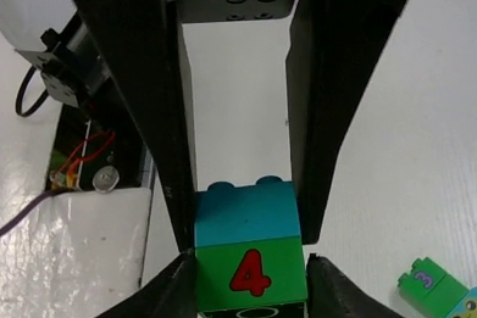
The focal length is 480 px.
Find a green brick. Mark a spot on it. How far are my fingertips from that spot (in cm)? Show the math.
Where the fingertips would meet: at (252, 265), depth ≈ 14.9 cm
Green brick: at (229, 310), depth ≈ 13.5 cm
Forward = object depth − fingertip depth = 13.5 − 14.9 = -1.4 cm
Right of the fingertips ≈ -0.6 cm
Down from the fingertips ≈ 1.1 cm
Distance = √(forward² + right² + down²) = √((-1.4)² + (-0.6)² + 1.1²) = 1.9 cm
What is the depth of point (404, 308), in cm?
38.3
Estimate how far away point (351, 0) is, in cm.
10.5
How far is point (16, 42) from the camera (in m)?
0.40
